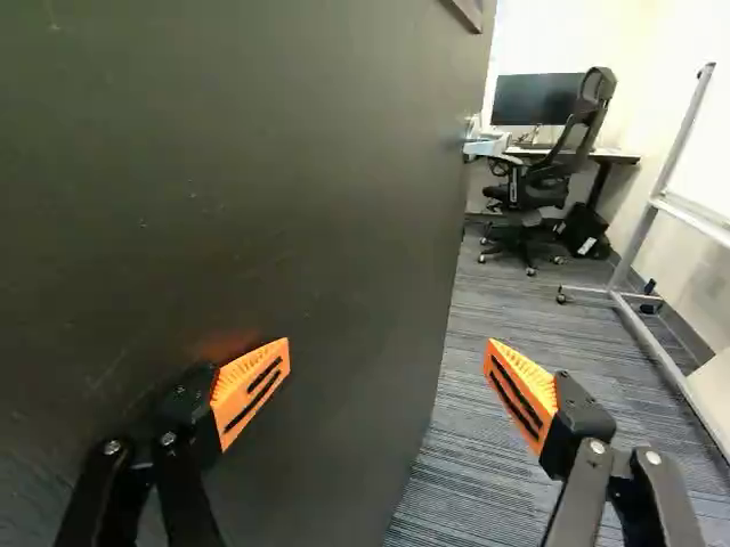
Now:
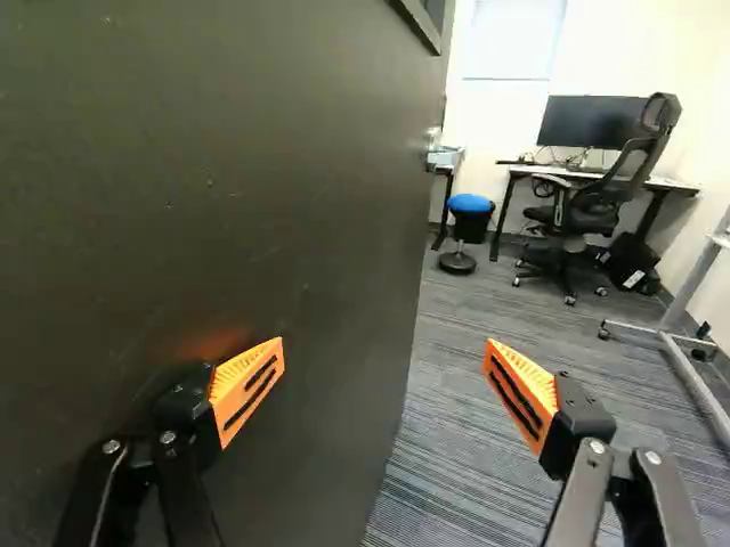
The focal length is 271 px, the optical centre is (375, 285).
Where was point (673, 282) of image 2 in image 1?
[621, 244]
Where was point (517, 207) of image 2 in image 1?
[477, 188]
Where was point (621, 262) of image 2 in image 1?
[574, 231]
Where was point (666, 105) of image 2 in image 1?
[603, 78]
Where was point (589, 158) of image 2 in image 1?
[539, 135]
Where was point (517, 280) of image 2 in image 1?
[482, 257]
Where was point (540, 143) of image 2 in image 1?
[493, 123]
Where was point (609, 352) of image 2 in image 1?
[567, 315]
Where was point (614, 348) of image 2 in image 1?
[570, 310]
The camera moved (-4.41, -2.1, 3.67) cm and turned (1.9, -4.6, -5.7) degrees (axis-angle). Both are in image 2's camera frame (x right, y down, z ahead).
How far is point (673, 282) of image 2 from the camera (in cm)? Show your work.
In image 1: (621, 244)
Lens distortion: too large to triangulate
Depth: about 188.2 cm
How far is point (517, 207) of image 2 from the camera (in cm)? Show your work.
In image 1: (477, 188)
Lens distortion: small
With the camera's turn undone = (477, 188) rotated by (-1.9, 4.6, 5.7) degrees = (510, 207)
Disparity in x = 510 - 517 = -7 px, too small to triangulate
Depth: about 273.1 cm
